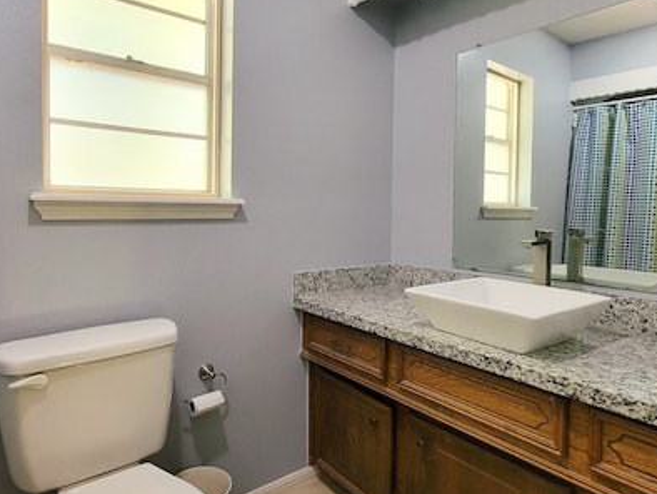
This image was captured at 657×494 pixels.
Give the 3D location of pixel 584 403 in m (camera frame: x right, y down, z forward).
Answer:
(0.58, 0.35, 1.06)

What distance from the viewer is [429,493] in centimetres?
152

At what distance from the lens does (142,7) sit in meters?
1.54

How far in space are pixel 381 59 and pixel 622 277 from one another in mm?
1367

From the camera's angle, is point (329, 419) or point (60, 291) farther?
point (329, 419)

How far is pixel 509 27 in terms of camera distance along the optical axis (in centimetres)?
171

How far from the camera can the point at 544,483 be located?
121cm

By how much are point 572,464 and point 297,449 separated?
1207 mm

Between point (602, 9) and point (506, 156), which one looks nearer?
point (602, 9)

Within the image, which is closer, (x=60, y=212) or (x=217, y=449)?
(x=60, y=212)

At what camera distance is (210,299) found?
65.4 inches

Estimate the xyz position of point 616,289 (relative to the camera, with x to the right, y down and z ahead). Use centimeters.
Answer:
(94, 13, 152)

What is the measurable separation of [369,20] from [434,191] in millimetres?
858

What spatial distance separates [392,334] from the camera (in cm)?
146

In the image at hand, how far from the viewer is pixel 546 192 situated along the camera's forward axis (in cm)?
170

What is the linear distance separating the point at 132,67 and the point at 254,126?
1.57 feet

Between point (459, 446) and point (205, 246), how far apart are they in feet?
3.52

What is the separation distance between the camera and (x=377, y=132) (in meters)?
2.13

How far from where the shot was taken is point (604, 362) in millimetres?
1173

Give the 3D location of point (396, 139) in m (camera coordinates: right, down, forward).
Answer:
(0.33, -0.54, 2.18)

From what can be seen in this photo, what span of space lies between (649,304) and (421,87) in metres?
1.25
